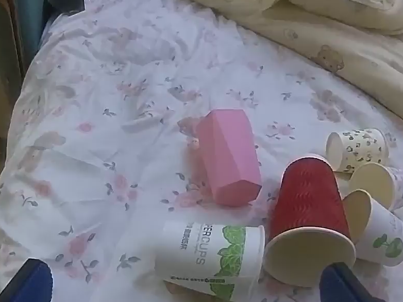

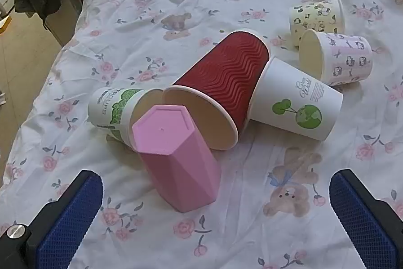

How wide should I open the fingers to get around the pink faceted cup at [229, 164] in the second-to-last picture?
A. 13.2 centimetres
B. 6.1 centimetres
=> B
